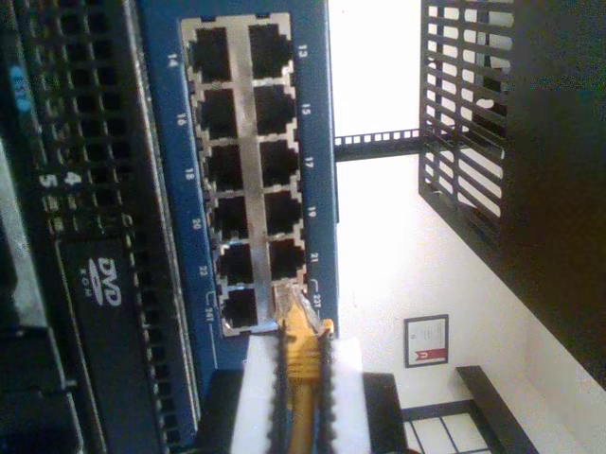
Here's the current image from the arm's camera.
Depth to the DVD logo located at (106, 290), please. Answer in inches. 5.7 in.
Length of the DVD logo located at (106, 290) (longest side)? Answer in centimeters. 1.2 cm.
